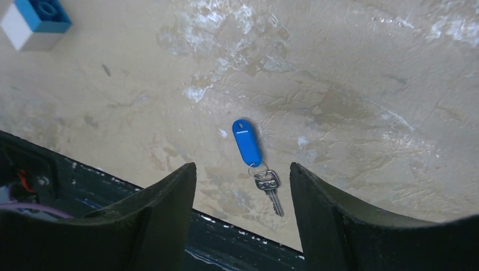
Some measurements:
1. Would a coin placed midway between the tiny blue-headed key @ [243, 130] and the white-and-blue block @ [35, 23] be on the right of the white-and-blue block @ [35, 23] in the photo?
Yes.
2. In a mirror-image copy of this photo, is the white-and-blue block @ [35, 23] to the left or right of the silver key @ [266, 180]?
Right.
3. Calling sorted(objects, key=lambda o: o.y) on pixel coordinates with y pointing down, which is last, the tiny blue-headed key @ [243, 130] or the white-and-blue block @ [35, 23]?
The tiny blue-headed key.
